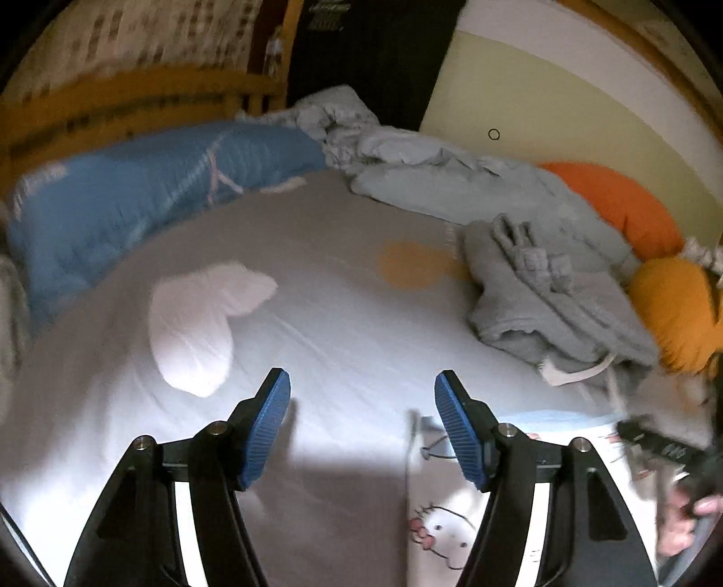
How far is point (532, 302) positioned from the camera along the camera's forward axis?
21.7 centimetres

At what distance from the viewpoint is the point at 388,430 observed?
0.496 feet

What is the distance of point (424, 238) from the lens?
0.385m

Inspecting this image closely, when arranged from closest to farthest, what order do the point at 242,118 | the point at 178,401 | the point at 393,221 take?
the point at 178,401, the point at 393,221, the point at 242,118

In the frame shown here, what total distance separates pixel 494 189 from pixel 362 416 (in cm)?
50.8

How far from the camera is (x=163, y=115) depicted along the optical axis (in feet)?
1.368

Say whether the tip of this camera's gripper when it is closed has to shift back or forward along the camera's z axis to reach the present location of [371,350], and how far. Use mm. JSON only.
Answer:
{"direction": "forward", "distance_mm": 69}

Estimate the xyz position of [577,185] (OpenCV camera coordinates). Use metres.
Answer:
(0.581, -0.309, 0.520)

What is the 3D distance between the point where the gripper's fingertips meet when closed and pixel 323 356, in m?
0.061

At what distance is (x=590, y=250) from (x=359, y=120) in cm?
68.0

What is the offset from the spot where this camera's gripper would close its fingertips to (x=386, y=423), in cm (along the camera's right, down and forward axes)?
(1.6, 3.9, 2.4)

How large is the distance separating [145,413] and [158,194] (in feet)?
0.881

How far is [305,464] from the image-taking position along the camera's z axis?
12.5cm

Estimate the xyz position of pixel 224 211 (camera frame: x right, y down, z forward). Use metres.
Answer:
(-0.187, -0.124, 0.338)

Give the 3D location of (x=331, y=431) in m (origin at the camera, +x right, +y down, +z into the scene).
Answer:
(-0.016, 0.073, 0.144)

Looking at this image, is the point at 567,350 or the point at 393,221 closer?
the point at 567,350

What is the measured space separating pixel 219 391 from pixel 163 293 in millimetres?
114

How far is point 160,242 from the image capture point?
250mm

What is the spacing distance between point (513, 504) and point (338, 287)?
0.730ft

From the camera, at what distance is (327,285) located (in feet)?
0.821

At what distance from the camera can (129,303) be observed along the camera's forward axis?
0.173 metres

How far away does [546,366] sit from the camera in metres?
0.216

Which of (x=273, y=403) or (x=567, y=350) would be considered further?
(x=567, y=350)

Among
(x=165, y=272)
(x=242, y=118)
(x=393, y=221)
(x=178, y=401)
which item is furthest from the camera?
(x=242, y=118)

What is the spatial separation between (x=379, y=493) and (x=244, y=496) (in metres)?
0.069

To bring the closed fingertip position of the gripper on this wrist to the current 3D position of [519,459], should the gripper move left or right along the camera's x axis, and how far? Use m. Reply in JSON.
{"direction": "right", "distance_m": 0.044}

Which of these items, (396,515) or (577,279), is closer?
(396,515)
